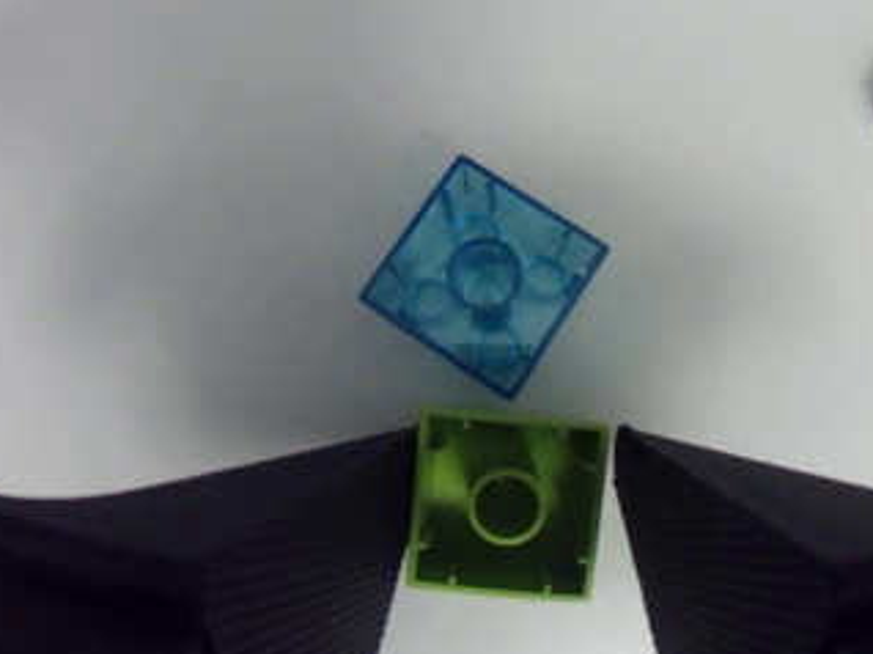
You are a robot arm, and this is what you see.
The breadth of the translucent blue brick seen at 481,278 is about 3.1 cm.
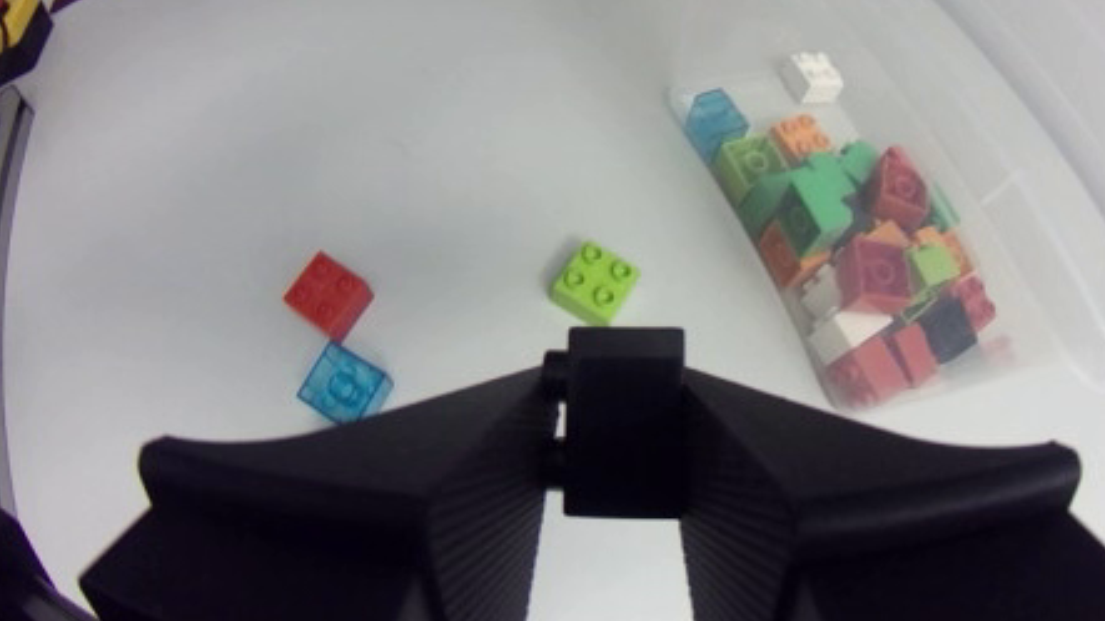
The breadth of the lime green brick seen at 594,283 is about 3.0 cm.
